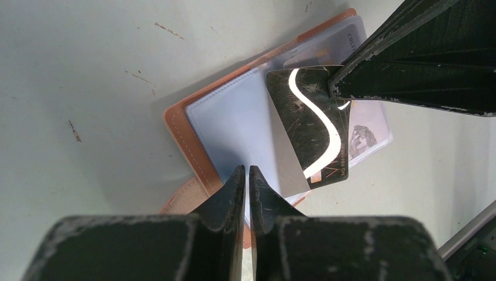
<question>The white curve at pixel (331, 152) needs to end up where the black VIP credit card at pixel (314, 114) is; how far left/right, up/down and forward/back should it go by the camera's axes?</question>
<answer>1.5 centimetres left, then 2.5 centimetres up, then 1.2 centimetres back</answer>
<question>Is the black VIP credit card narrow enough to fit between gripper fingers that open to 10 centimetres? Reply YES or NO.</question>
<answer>YES</answer>
